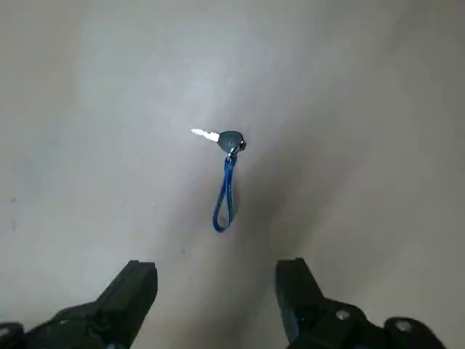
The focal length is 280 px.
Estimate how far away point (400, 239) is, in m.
0.373
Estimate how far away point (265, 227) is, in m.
0.365
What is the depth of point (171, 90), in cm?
33.0
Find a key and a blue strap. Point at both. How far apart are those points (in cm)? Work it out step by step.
Key: at (229, 141), depth ≈ 33.9 cm
Blue strap: at (229, 161), depth ≈ 34.4 cm
Difference across the image ≈ 2.4 cm
Depth difference = 34.4 − 33.9 = 0.5 cm
Distance = √(difference across the image² + depth difference²) = √(2.4² + 0.5²) = 2.5 cm
